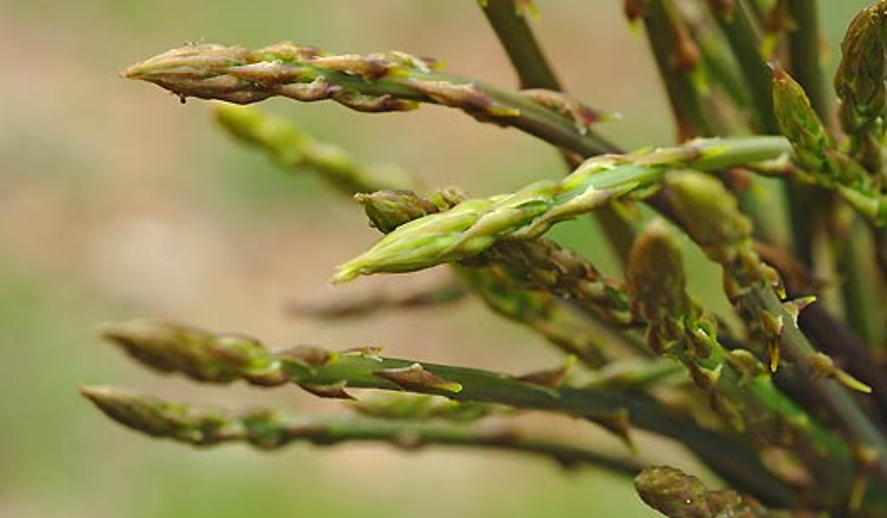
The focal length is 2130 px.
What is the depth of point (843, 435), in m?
0.34
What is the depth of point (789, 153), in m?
0.32
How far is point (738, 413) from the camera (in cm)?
32.5
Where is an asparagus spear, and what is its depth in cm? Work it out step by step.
Location: (327, 428)
Edges: (82, 393), (638, 464)
Apparent size = √((638 − 82)² + (464 − 393)²) = 561 px
Actual size ≈ 9.6 cm
Distance from the camera = focal length × actual size / apparent size = 2130 × 9.6 / 561 = 36.4 cm
